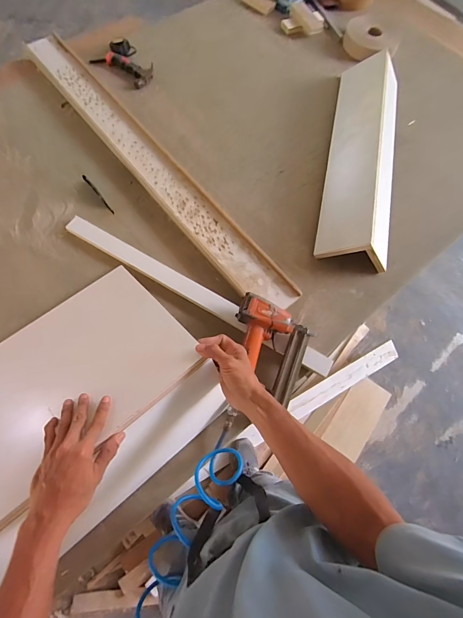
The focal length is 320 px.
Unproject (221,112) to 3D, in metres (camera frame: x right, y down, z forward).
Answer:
(-0.031, -0.613, 0.990)

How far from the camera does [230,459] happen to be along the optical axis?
1.275 metres

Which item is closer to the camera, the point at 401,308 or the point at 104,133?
the point at 104,133

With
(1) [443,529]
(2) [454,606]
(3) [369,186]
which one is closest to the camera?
(2) [454,606]

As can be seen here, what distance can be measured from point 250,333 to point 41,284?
20.34 inches

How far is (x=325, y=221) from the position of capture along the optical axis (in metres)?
0.820

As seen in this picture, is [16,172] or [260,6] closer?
[16,172]

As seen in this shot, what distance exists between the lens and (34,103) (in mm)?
981

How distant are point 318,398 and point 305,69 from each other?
1.266 m

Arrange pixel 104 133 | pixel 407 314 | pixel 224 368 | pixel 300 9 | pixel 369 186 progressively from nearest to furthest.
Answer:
pixel 224 368 < pixel 369 186 < pixel 104 133 < pixel 300 9 < pixel 407 314

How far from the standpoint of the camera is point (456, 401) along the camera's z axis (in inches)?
59.58

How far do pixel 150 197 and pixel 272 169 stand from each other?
1.161 feet

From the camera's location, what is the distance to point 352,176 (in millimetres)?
831

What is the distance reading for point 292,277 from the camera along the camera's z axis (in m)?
0.804

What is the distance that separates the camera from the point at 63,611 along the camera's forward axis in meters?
1.142

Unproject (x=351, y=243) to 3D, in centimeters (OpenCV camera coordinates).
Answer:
(28.5, -15.5, 75.0)

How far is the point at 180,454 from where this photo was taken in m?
0.625

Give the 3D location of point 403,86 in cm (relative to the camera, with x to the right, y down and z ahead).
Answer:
(57.7, -74.7, 106.4)

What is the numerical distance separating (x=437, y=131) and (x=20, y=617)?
1.357 m

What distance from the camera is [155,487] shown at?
0.617 metres

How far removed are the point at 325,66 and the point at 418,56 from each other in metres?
0.297

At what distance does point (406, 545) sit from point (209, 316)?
523 millimetres

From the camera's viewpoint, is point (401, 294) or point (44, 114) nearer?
point (44, 114)
